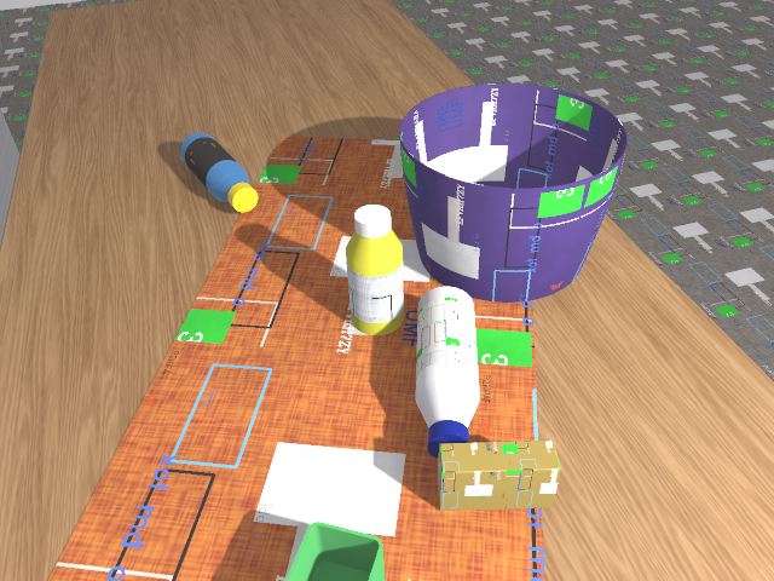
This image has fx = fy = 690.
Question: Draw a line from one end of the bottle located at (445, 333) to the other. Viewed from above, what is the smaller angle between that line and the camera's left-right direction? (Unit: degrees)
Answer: 87

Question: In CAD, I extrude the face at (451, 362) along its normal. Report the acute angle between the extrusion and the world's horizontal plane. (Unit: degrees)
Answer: 84

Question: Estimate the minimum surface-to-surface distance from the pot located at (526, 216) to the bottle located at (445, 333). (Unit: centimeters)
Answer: 3.4

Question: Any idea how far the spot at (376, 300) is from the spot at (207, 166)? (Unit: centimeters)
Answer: 30.7

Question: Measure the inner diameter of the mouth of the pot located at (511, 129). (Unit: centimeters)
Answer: 20.0

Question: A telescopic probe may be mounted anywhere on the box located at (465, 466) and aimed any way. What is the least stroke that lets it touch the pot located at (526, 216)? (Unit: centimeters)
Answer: 18.3

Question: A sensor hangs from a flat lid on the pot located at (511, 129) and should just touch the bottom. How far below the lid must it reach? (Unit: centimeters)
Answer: 13.1

